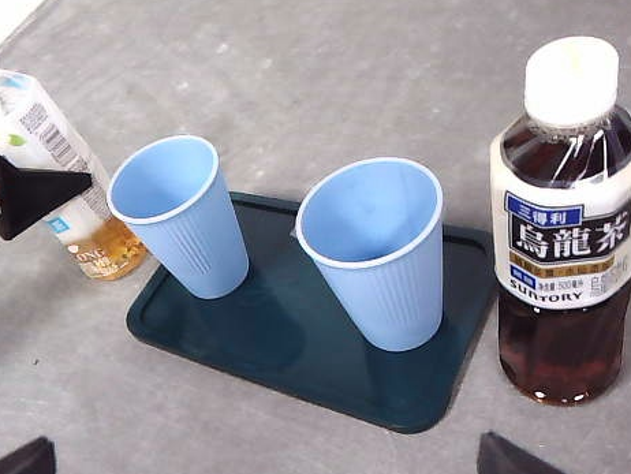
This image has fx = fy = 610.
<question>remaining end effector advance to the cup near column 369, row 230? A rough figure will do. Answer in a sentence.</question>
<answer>Projected onto the approach axis, the distance from the fingertips to the cup near column 369, row 230 comes to 0.29 metres.</answer>
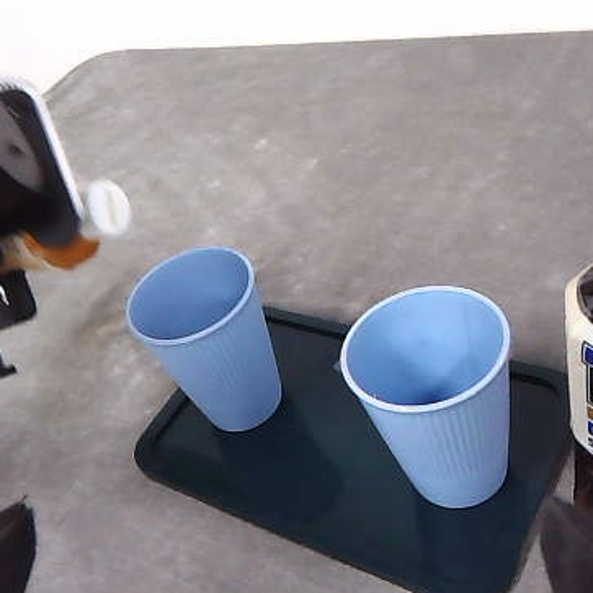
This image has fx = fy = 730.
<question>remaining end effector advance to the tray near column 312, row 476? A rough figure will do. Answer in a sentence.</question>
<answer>Projected onto the approach axis, the distance from the fingertips to the tray near column 312, row 476 comes to 0.29 metres.</answer>
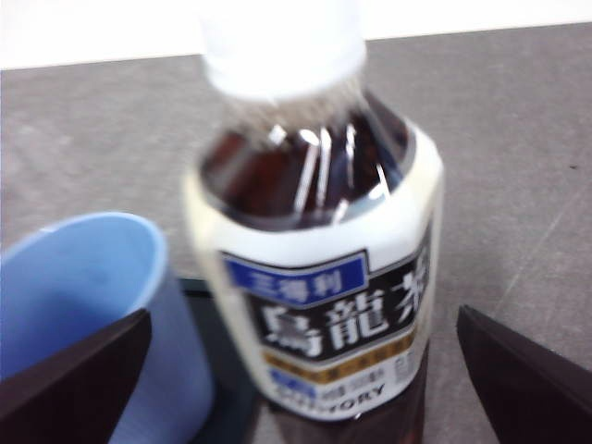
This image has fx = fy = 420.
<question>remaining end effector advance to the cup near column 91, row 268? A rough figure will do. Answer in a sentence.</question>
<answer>Projected onto the approach axis, the distance from the fingertips to the cup near column 91, row 268 comes to 0.08 metres.</answer>
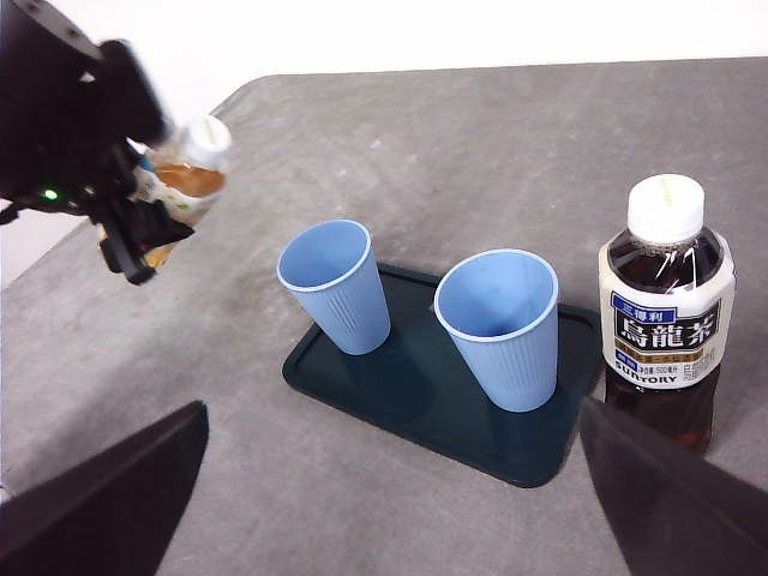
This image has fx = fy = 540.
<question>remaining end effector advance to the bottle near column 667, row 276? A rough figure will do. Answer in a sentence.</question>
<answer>Projected onto the approach axis, the distance from the fingertips to the bottle near column 667, row 276 comes to 0.13 metres.</answer>
